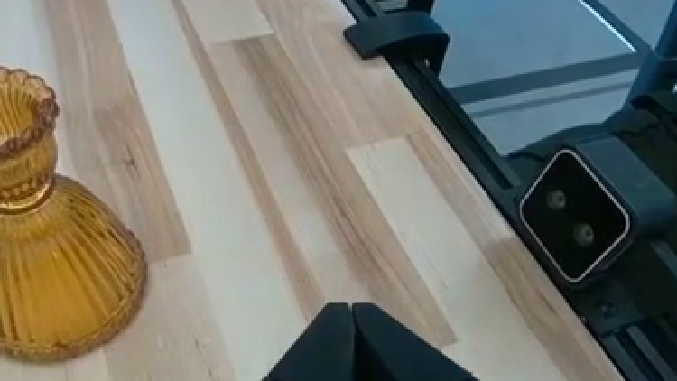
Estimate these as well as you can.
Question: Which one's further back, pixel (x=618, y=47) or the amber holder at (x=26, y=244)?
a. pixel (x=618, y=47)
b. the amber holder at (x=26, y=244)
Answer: a.

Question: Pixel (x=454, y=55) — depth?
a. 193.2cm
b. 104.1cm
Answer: a.

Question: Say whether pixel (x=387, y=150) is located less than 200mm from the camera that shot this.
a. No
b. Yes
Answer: a.

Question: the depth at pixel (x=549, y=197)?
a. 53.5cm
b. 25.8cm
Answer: b.

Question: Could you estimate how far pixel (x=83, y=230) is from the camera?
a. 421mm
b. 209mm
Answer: b.

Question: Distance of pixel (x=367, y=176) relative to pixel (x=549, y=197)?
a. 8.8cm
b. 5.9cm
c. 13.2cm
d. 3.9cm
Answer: a.

